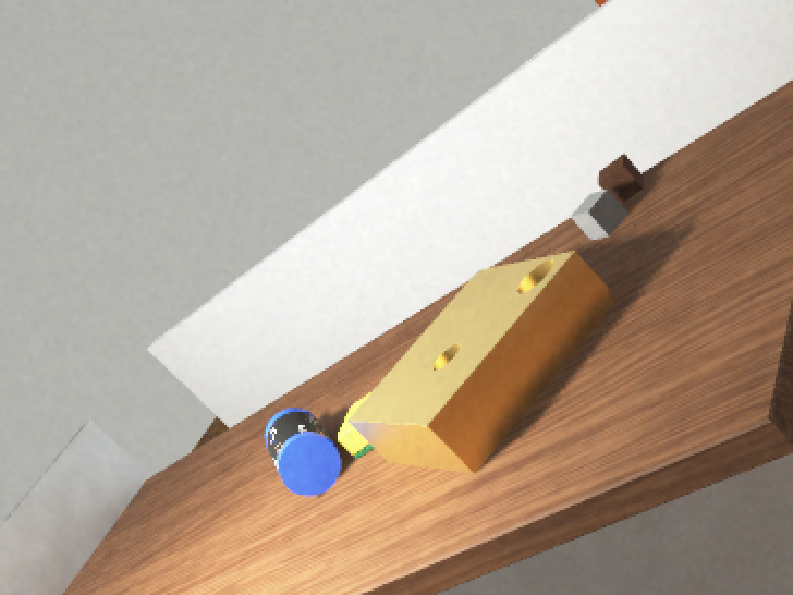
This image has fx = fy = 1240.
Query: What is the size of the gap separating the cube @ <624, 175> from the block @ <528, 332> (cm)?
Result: 15.0cm.
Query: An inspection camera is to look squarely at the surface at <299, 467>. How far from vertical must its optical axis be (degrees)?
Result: 90°.
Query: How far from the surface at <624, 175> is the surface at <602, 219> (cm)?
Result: 6.5cm.
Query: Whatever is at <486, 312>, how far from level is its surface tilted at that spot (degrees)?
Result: 0°.
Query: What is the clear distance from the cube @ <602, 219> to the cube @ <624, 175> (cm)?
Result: 1.8cm.
